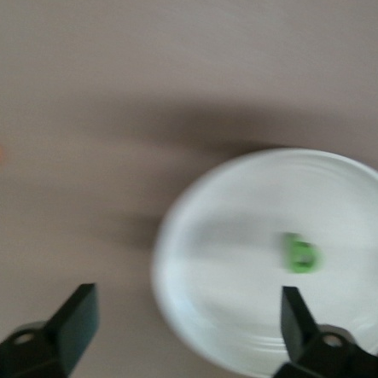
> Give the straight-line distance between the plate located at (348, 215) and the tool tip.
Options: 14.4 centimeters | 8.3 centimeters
14.4 centimeters
